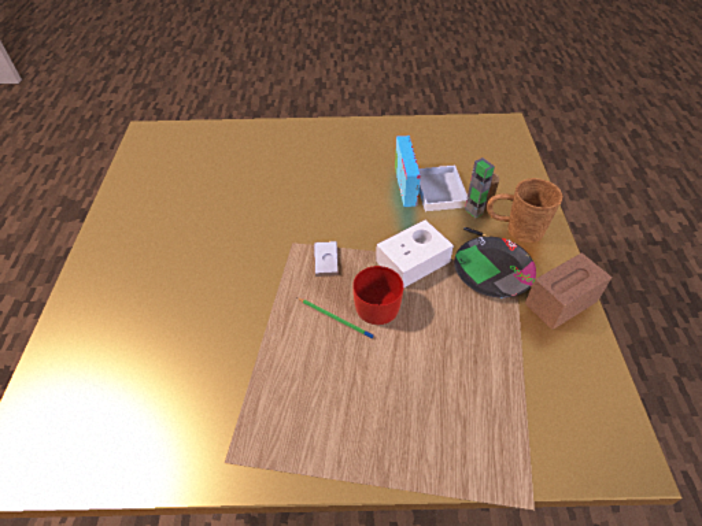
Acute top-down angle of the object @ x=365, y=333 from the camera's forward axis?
57 degrees
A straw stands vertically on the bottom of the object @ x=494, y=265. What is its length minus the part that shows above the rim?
0.4 inches
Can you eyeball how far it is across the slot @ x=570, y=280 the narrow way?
0.8 inches
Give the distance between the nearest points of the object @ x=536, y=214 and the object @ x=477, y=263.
0.9 inches
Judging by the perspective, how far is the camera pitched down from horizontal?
49 degrees
